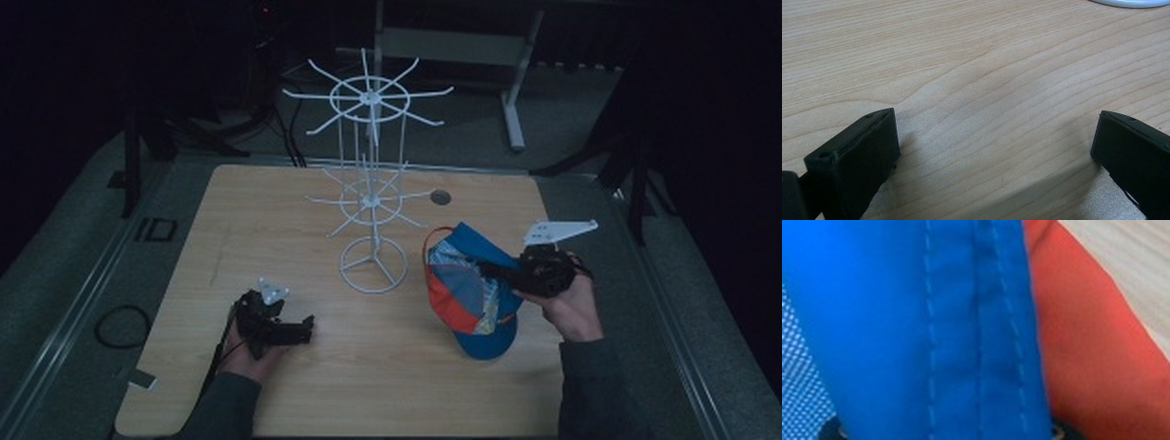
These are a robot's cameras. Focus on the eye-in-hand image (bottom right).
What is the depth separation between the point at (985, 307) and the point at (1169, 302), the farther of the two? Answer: roughly 27.4 centimetres
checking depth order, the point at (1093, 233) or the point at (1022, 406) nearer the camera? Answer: the point at (1022, 406)
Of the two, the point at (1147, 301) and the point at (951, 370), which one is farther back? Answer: the point at (1147, 301)
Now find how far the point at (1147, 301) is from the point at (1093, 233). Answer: roughly 6.9 centimetres
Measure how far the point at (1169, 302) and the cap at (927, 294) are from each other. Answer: roughly 30.7 centimetres
